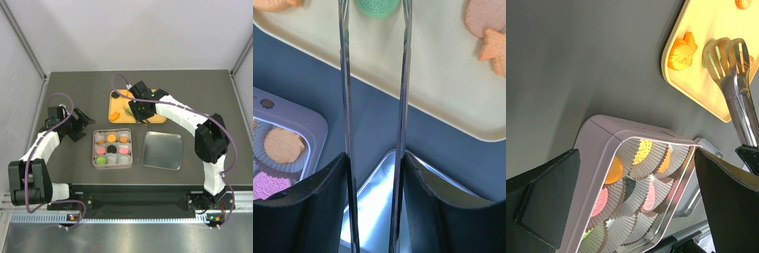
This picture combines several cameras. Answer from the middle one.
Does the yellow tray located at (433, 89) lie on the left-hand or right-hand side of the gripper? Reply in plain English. With respect to the fingers, the yellow tray located at (433, 89) is located on the right.
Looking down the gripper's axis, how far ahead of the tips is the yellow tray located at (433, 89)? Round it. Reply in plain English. In the gripper's forward direction, the gap from the tips to the yellow tray located at (433, 89) measures 0.09 m.
